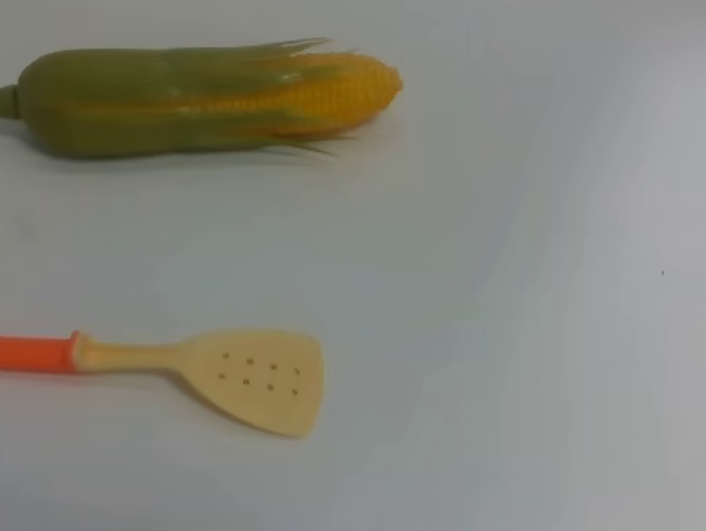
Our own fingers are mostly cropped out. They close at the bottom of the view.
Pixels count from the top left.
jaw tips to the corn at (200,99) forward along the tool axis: 14 inches.
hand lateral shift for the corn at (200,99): 3 inches to the left.
